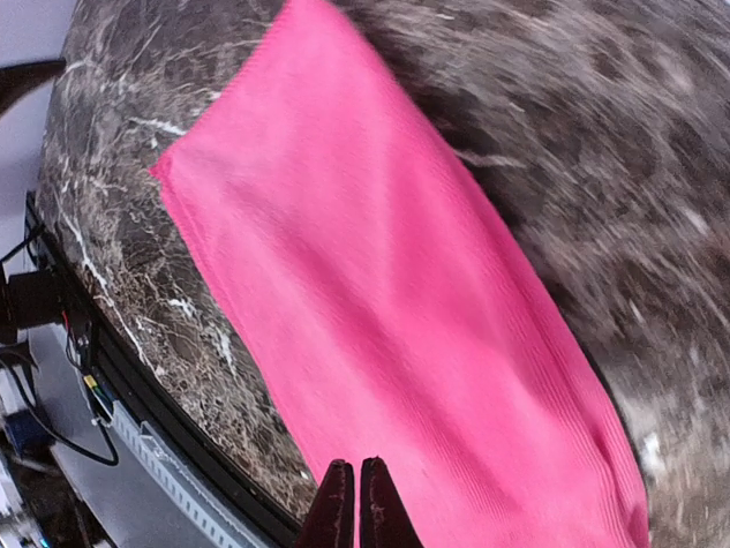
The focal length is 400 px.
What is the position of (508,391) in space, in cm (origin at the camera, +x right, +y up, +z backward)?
(5.2, -4.3, -13.3)

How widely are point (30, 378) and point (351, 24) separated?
81.4cm

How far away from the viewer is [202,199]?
19.5 centimetres

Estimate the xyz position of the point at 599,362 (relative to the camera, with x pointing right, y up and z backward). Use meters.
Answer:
(0.089, -0.034, -0.130)

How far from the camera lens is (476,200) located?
13.2 centimetres

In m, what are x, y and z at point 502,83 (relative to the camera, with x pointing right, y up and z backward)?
(0.053, 0.073, -0.133)

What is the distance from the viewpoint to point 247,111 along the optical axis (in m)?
0.177

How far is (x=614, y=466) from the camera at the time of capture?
11.7 centimetres

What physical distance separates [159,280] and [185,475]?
16.4 centimetres

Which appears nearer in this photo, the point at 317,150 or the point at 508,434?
the point at 508,434

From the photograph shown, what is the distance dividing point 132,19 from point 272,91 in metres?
0.219

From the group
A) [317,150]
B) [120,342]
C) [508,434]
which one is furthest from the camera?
[120,342]

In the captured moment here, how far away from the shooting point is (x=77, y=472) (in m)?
0.490

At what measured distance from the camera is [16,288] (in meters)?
0.300

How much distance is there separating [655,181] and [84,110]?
0.444m

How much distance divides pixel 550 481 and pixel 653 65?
0.531 ft

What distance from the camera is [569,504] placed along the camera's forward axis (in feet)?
0.409

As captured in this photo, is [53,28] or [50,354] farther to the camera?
[50,354]

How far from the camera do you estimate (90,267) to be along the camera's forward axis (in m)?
0.318

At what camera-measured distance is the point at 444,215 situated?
134mm

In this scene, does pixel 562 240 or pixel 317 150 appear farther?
pixel 317 150

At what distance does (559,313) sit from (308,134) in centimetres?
12.5

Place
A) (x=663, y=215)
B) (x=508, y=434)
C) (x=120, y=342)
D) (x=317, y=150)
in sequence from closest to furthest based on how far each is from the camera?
(x=663, y=215) → (x=508, y=434) → (x=317, y=150) → (x=120, y=342)
